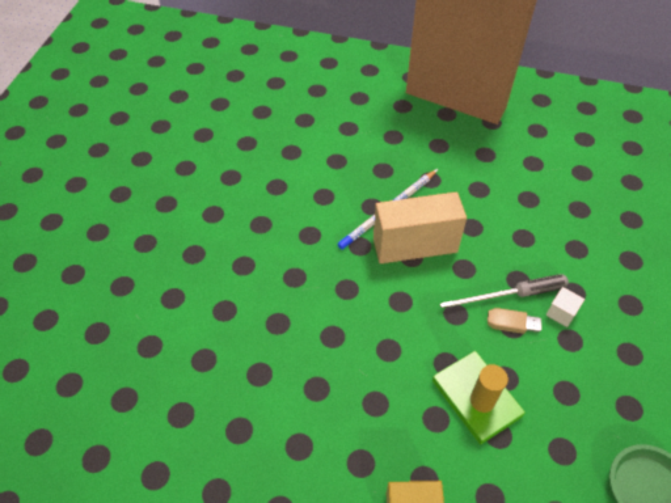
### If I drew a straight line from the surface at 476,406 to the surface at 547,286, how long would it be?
Approx. 5.4 inches

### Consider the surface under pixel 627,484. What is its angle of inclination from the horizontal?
Approx. 0°

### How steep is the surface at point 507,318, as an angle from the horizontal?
Approx. 1°

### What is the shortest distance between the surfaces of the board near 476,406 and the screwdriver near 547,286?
Approx. 1.8 inches

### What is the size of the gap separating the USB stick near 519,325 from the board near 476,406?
Approx. 1.3 inches

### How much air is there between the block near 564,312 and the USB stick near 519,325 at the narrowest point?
Approx. 0.4 inches

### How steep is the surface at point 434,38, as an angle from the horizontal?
Approx. 90°

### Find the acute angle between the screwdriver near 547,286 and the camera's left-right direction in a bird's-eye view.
Approx. 13°

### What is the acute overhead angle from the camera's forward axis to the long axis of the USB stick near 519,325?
Approx. 80°

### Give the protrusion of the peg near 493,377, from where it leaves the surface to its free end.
Approx. 1.7 inches

